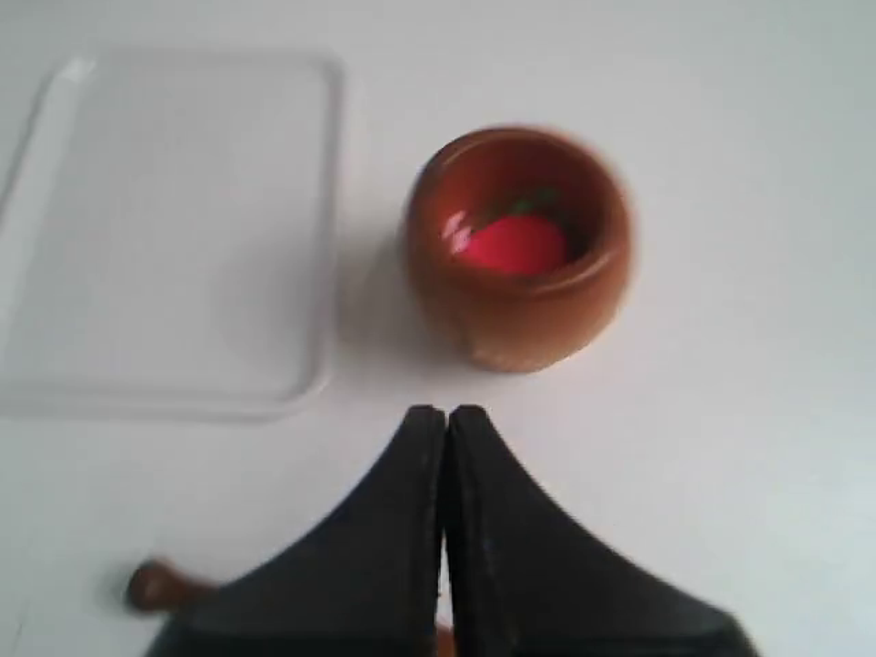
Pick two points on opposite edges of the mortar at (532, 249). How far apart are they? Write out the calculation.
Actual span ≈ 9.7 cm
Endpoints: (404, 249), (634, 249)
Span in pixels = 634 - 404 = 230 px
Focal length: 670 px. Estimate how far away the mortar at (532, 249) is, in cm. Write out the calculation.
Depth = focal length · actual span / span in pixels = 670 · 9.7 / 230 = 28.3 cm
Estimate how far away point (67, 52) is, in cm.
46.6
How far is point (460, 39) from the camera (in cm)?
46.8
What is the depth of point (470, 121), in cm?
43.6
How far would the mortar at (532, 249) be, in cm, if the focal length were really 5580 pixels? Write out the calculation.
Depth = focal length · actual span / span in pixels = 5580 · 9.7 / 230 = 235.3 cm
